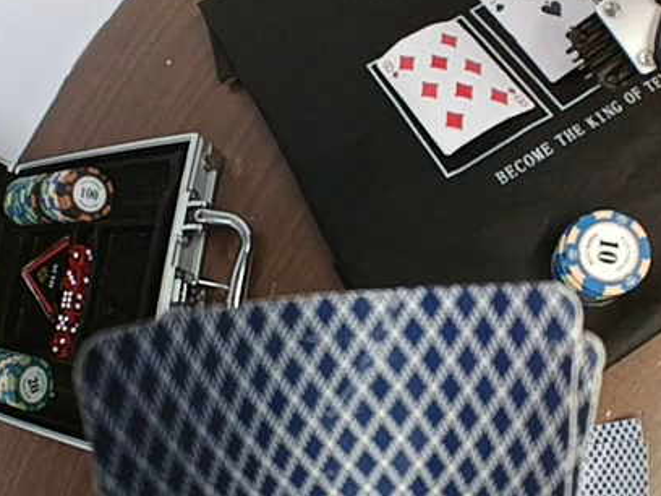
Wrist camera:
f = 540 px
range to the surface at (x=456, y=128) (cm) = 29
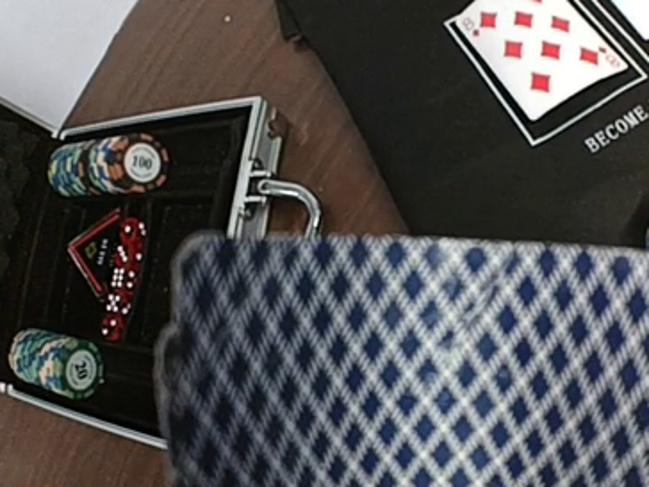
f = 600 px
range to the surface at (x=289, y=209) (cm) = 35
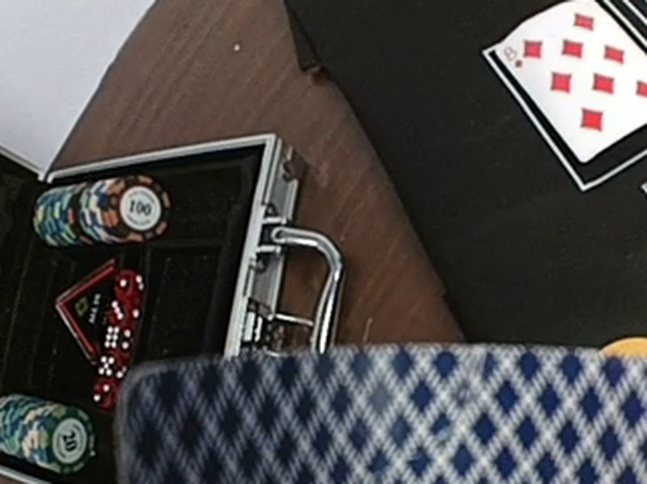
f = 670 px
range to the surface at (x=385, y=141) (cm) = 33
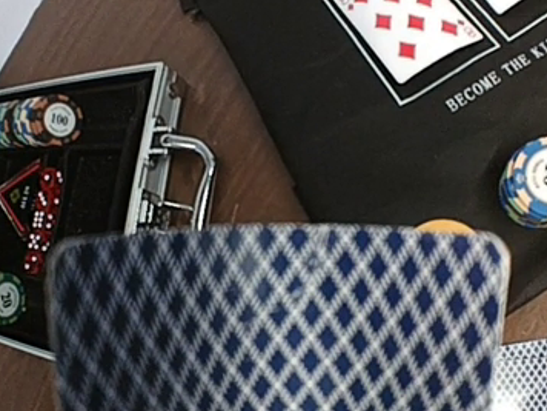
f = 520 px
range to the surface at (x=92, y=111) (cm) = 38
